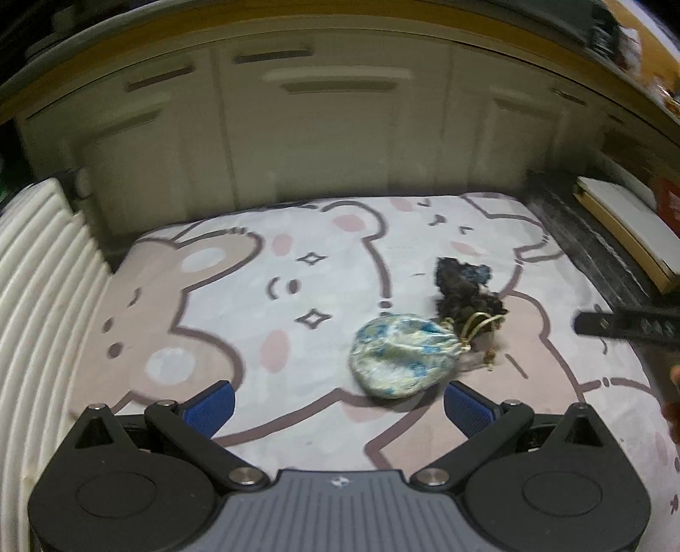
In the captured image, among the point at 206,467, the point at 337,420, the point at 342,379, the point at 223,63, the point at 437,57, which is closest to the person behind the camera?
the point at 206,467

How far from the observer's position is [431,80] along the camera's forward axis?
37.7cm

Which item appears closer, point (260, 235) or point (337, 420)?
point (337, 420)

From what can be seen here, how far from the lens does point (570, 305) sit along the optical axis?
14.03 inches

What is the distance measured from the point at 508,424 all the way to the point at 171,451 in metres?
0.097

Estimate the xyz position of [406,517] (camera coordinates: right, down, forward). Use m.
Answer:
(0.012, 0.038, 0.048)

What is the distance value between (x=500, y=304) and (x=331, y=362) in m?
0.179

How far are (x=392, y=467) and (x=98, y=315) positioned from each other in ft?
1.371

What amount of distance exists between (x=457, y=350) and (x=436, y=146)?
1.229ft

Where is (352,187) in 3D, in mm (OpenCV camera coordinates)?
(23, -208, 510)

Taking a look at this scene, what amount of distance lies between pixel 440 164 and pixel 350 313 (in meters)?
0.344

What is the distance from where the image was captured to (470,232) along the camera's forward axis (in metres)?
0.456

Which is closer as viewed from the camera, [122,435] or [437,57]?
[122,435]

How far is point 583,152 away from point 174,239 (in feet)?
2.761

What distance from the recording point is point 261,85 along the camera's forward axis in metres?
0.354

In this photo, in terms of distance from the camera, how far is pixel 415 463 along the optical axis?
0.769ft

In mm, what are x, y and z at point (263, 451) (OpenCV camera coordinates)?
(-64, 119, 243)

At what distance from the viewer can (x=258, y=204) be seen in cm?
50.1

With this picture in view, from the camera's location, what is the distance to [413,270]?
1.278 ft

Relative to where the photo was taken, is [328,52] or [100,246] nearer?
[328,52]

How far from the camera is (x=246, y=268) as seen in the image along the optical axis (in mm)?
394

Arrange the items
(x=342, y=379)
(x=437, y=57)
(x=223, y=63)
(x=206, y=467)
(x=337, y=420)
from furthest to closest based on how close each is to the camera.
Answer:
(x=437, y=57) → (x=223, y=63) → (x=342, y=379) → (x=337, y=420) → (x=206, y=467)

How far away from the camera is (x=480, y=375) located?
0.291m
